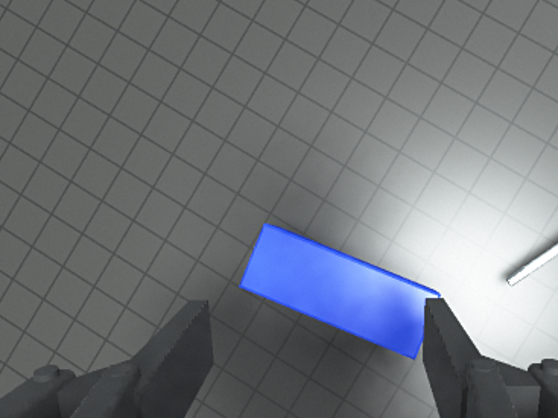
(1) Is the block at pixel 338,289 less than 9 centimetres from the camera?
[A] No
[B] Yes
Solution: [A] No
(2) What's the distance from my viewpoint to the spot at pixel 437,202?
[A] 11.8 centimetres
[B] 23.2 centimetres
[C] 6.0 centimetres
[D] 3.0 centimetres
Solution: [B] 23.2 centimetres
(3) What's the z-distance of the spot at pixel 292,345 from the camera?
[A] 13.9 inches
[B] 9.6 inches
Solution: [B] 9.6 inches
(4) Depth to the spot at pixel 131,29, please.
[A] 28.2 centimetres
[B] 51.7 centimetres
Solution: [A] 28.2 centimetres
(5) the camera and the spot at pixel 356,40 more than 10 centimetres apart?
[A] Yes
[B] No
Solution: [A] Yes
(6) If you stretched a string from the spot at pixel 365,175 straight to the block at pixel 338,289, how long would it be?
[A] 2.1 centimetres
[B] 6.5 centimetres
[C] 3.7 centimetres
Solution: [B] 6.5 centimetres
